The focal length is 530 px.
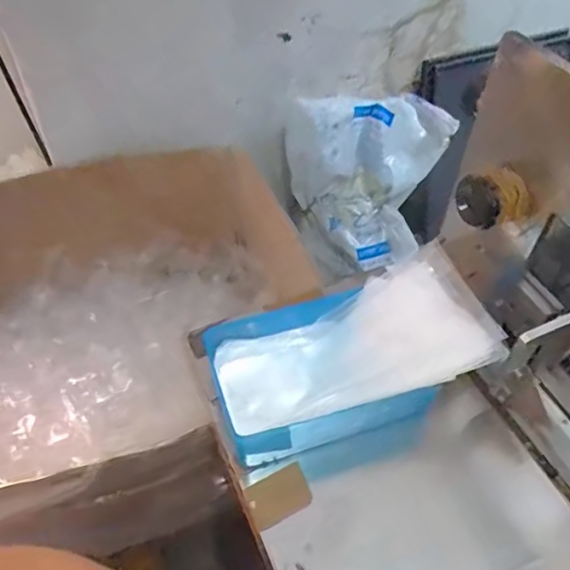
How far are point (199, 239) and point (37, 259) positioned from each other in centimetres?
27.7

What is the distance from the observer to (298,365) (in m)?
0.544

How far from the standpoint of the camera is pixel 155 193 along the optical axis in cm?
86.6

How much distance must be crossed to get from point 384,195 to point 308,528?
43.70 inches

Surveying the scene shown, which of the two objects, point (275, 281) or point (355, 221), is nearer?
point (275, 281)

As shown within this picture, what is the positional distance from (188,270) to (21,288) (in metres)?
0.288

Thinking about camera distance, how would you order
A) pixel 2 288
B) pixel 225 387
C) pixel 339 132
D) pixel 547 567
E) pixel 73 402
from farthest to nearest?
pixel 339 132 → pixel 2 288 → pixel 73 402 → pixel 225 387 → pixel 547 567

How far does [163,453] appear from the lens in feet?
1.873

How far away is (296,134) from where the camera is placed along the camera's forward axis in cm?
127.8

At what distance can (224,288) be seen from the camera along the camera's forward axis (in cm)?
102.8

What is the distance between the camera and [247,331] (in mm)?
527

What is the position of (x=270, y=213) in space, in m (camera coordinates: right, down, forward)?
(-0.026, -0.125, 0.932)

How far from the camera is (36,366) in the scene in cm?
81.7

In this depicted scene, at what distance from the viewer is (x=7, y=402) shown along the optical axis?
2.590 feet

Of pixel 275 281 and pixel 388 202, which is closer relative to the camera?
pixel 275 281

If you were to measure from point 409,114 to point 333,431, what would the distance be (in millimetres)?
1191

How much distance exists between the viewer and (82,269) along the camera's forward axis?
0.954 m

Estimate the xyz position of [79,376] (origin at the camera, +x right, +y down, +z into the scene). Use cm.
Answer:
(-31.4, 14.0, 81.8)

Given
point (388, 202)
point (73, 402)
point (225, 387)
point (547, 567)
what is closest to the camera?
point (547, 567)

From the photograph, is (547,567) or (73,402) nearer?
(547,567)

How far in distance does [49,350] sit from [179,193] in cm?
31.9

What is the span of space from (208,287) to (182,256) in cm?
8.5

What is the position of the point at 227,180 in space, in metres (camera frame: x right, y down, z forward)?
(-0.092, -0.168, 0.860)
